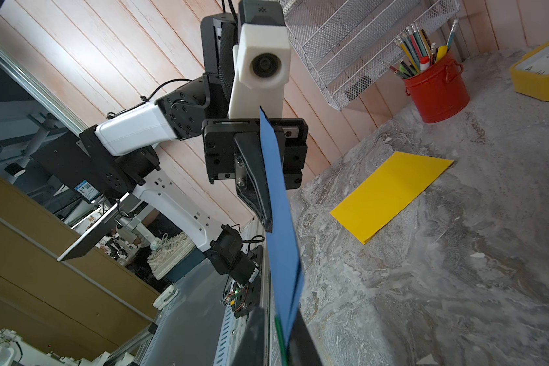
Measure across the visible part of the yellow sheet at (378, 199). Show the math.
Real span: about 22.2 cm
Edges: (347, 229), (425, 156)
Span in the image = sqrt((425 - 347)^2 + (229 - 156)^2) = 107 px
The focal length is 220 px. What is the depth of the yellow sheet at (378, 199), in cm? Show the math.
Distance = focal length * real span / span in the image = 220 * 22.2 / 107 = 45.6 cm
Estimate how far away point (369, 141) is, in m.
0.70
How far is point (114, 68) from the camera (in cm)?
68.2
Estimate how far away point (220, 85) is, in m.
0.26
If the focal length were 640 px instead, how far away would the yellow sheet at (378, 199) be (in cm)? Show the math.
Distance = focal length * real span / span in the image = 640 * 22.2 / 107 = 132.8 cm
